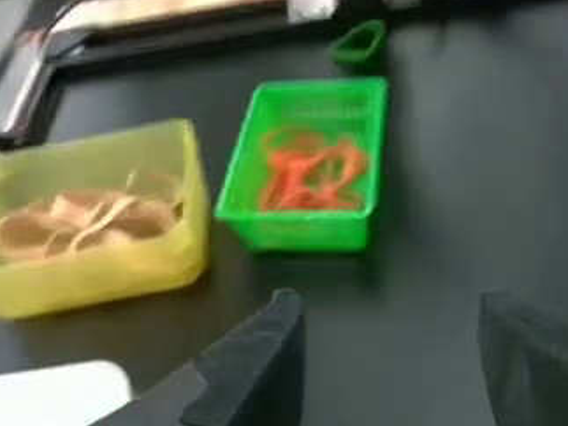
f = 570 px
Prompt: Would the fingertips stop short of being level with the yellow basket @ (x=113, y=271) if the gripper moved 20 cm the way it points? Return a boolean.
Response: true

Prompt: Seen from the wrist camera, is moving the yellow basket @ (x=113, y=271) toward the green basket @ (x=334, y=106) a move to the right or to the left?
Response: right

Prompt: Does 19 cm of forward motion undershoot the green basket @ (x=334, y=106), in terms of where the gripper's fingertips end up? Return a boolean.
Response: true

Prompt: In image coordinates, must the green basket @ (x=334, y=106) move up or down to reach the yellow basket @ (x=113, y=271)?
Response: down

